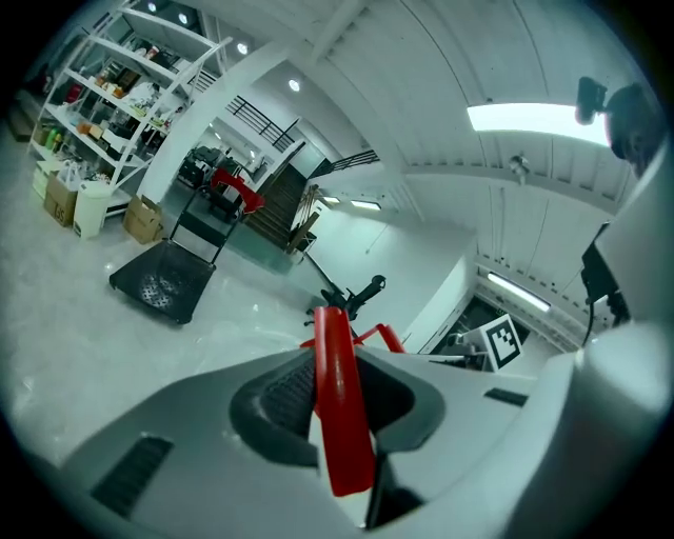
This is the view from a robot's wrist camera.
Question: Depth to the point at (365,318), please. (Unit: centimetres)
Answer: 287.3 cm.

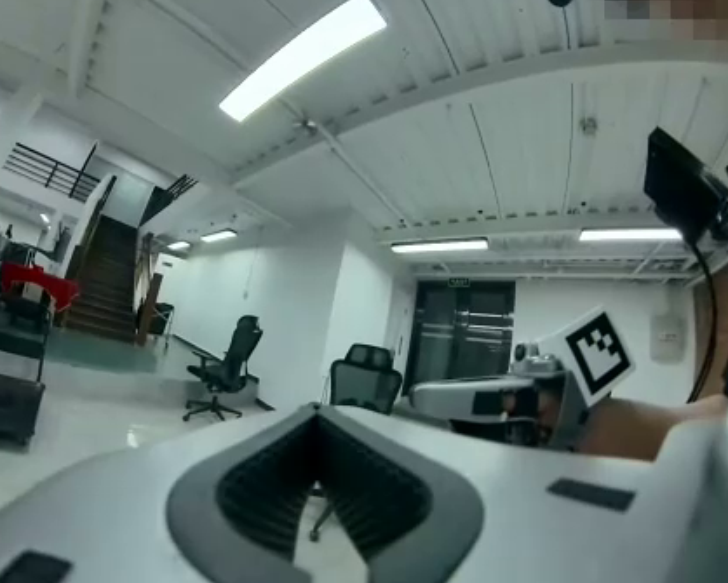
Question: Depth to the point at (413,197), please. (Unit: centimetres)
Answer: 288.7 cm.

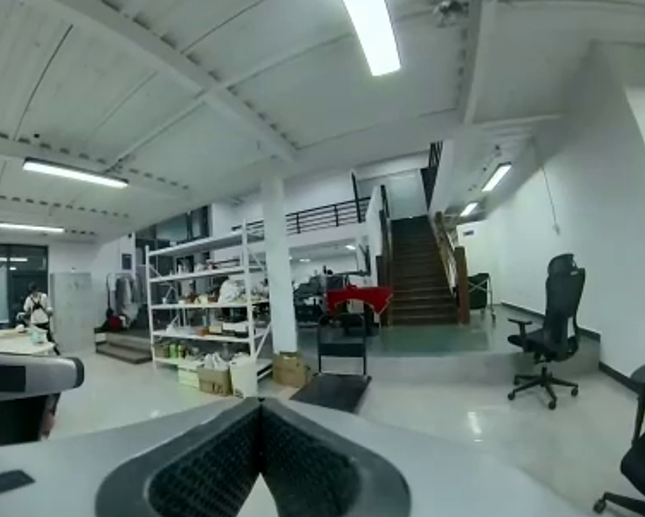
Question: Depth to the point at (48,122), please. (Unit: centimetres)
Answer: 136.6 cm.

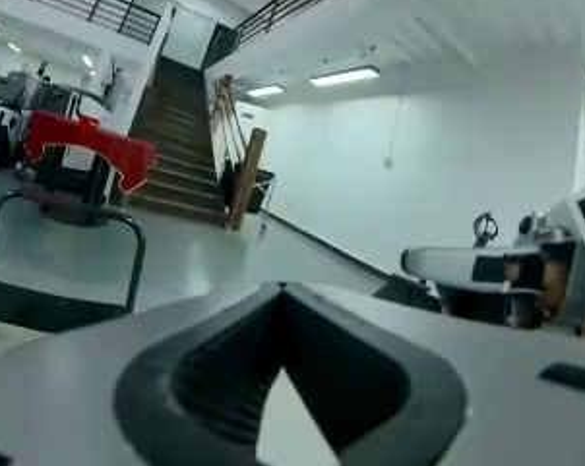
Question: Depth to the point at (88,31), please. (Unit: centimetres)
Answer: 422.9 cm.

